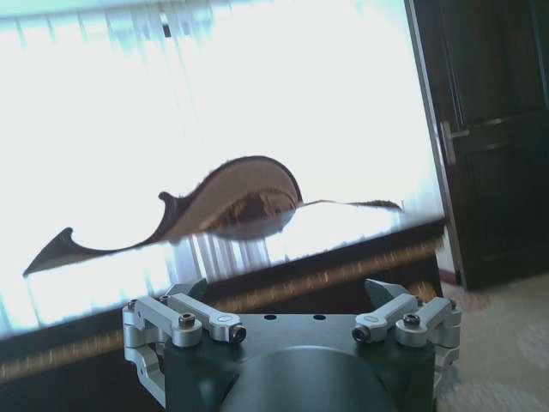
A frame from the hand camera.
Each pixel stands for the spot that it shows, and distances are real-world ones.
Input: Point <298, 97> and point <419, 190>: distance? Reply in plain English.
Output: Estimated: 1.02m.
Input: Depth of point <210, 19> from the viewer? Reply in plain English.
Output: Around 2.15m.
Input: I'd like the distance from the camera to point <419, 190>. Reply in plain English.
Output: Somewhere near 2.24m.
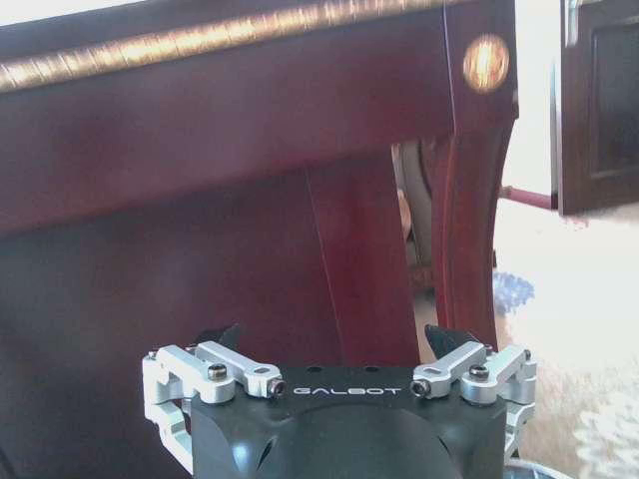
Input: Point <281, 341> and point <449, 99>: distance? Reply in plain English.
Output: Estimated: 0.53m.
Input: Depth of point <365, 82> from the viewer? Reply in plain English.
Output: Around 0.34m.
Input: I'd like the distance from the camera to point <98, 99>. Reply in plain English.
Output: Somewhere near 0.31m.
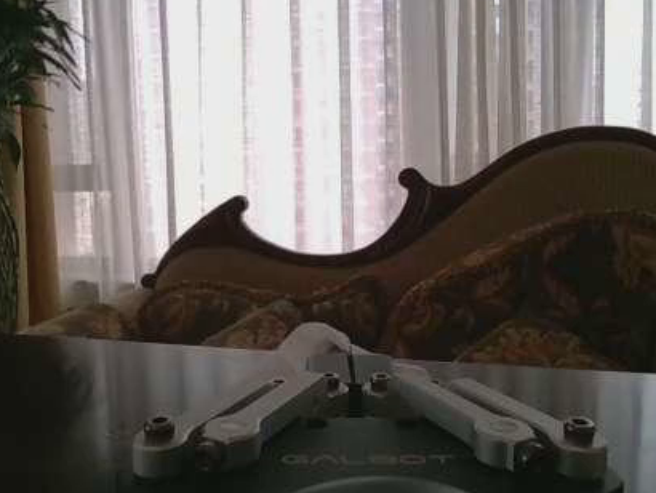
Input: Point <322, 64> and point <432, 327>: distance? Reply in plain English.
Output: Estimated: 1.29m.
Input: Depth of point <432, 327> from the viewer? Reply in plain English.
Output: Around 1.55m.
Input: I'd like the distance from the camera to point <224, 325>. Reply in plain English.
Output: Somewhere near 1.71m.
